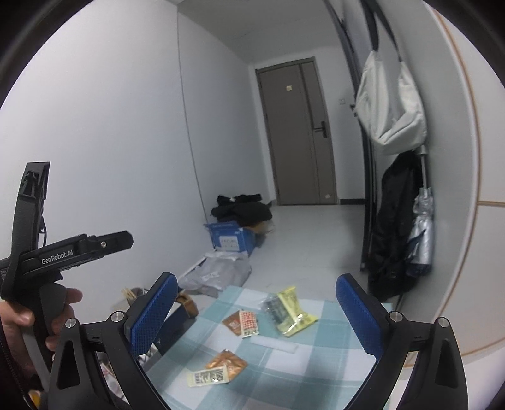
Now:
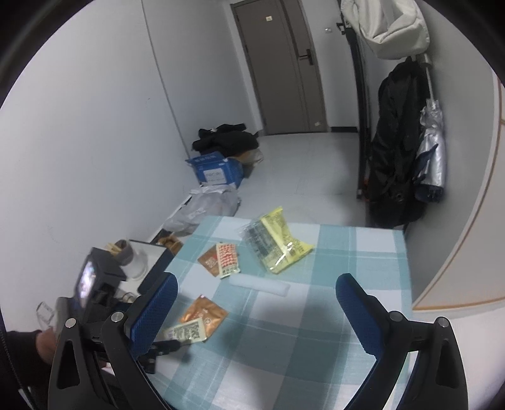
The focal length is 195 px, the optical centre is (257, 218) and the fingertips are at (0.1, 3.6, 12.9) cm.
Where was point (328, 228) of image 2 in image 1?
[331, 303]
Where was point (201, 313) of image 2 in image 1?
[225, 362]
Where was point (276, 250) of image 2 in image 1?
[289, 319]
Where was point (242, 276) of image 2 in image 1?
[260, 337]
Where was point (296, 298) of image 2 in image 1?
[302, 355]
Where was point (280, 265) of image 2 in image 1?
[291, 330]
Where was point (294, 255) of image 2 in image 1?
[302, 324]
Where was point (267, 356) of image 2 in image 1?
[277, 395]
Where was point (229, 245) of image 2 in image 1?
[250, 313]
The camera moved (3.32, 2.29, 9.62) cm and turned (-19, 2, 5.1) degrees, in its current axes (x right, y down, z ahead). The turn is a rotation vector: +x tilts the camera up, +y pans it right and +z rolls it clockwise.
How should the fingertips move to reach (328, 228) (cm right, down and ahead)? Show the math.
Match in image 1: (331, 303)
Lens distortion: too large to triangulate
Estimated depth ≈ 33.8 cm
Right of the camera ≈ 13.1 cm
Down from the camera ≈ 1.8 cm
From the fingertips = (right, down, depth) - fingertips = (13.1, 1.8, 33.8) - (0.1, 3.6, 12.9) = (13.0, -1.8, 20.9) cm
Would the fingertips close on that exact spot? no
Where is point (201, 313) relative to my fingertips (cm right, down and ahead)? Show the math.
Match in image 1: (225, 362)
Lens distortion: too large to triangulate
Estimated depth ≈ 26.1 cm
Right of the camera ≈ -8.4 cm
Down from the camera ≈ 14.4 cm
From the fingertips = (right, down, depth) - fingertips = (-8.4, 14.4, 26.1) - (0.1, 3.6, 12.9) = (-8.5, 10.8, 13.2) cm
Would the fingertips close on that exact spot? no
